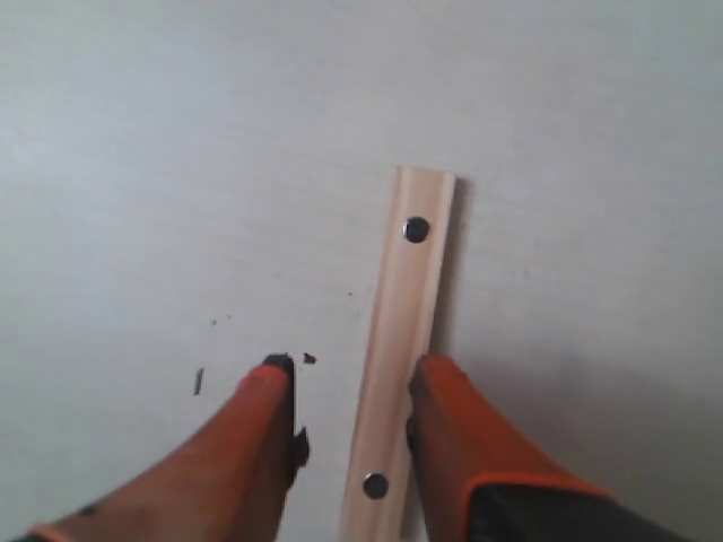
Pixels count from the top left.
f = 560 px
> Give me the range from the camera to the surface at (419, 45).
163 mm
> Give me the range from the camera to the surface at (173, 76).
170 mm
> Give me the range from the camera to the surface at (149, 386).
169 mm
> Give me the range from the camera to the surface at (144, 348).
170 mm
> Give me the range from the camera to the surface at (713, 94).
155 mm
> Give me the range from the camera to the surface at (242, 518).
68 mm
